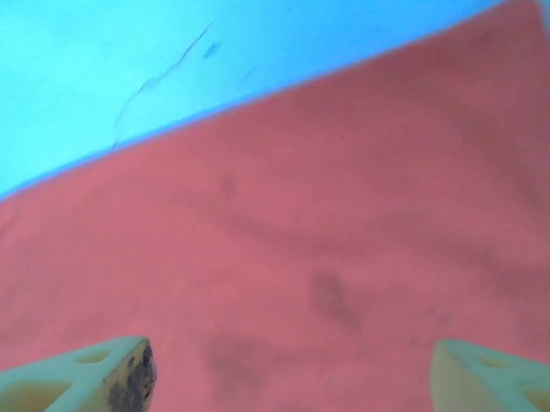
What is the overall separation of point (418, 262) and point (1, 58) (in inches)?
10.84

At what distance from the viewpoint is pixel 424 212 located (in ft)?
0.56

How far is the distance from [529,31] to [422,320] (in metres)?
0.12

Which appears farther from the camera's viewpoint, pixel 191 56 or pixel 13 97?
pixel 13 97

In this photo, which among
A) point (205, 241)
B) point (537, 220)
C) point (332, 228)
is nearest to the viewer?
point (537, 220)

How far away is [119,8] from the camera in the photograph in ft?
0.76

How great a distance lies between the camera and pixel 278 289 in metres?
0.20

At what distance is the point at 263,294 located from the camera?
0.20 m

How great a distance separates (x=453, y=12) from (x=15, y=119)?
0.827 feet

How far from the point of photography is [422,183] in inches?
6.71

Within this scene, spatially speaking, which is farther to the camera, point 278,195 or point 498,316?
point 278,195

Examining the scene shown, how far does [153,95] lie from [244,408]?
0.540ft

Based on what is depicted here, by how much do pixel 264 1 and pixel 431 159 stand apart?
0.11 meters

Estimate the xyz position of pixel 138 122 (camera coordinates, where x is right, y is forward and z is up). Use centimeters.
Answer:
(-7.3, 22.5, 4.5)

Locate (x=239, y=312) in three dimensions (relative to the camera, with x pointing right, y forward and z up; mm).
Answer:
(-17, 203, -51)

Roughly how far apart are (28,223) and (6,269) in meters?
0.04

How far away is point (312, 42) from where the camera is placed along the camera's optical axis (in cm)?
18.8

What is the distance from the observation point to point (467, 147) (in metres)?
0.16

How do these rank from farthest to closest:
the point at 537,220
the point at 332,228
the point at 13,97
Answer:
the point at 13,97 → the point at 332,228 → the point at 537,220

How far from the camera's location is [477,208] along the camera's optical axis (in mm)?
162

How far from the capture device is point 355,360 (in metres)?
0.18

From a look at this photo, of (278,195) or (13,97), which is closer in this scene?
(278,195)

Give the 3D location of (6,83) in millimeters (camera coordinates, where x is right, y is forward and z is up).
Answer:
(-167, 264, 76)
